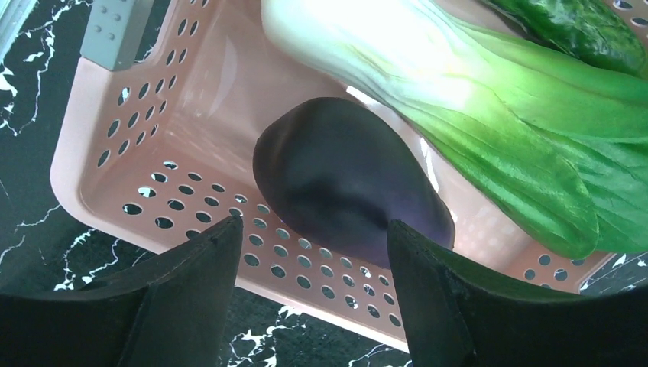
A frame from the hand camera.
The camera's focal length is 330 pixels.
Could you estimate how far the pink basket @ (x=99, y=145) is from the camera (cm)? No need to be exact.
13 cm
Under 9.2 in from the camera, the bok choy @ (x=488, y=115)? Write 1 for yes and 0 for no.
1
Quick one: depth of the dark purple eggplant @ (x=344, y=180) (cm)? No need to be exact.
15 cm
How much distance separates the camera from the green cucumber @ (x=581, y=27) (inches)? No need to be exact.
6 in
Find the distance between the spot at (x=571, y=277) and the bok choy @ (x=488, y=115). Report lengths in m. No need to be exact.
0.14 m
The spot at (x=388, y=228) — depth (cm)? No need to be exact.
15 cm
